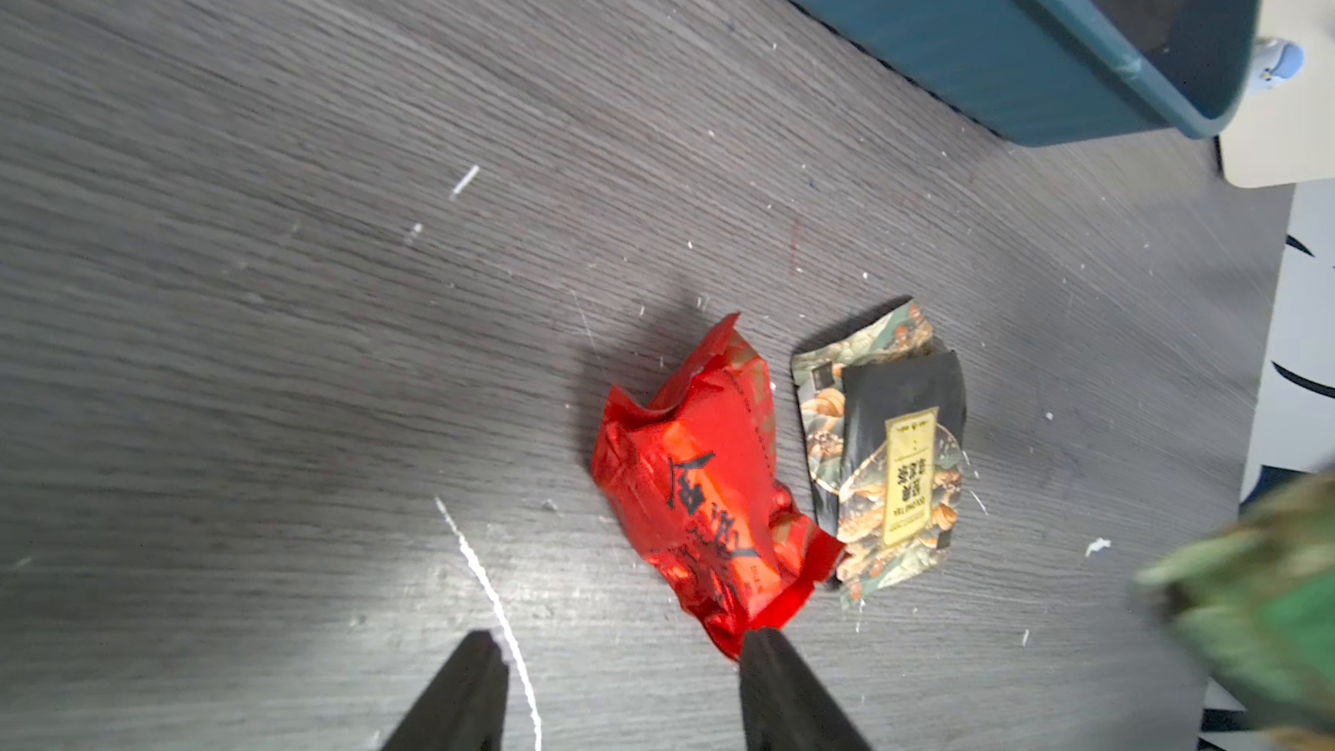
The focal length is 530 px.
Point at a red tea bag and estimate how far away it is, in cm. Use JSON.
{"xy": [685, 455], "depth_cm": 13.4}
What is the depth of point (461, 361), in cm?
13.2
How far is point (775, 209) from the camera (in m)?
0.18
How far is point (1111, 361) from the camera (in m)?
0.32
